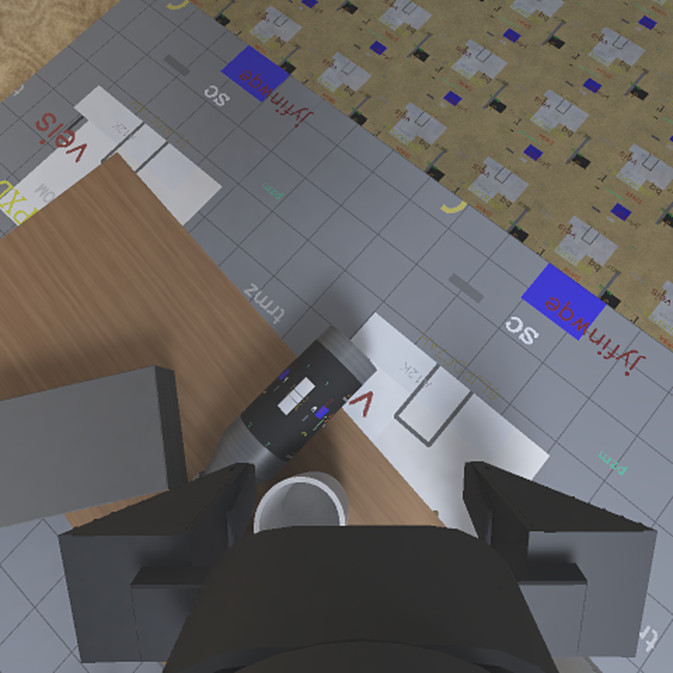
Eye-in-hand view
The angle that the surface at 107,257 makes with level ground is 0 deg.
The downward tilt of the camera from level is 76 deg.
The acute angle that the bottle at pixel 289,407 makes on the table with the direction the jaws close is 45 deg.
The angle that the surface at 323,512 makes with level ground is 0 deg.
